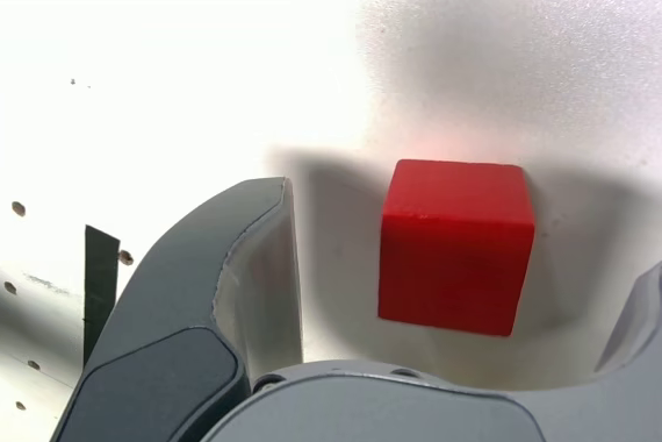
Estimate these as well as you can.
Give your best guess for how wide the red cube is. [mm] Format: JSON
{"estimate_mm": 39}
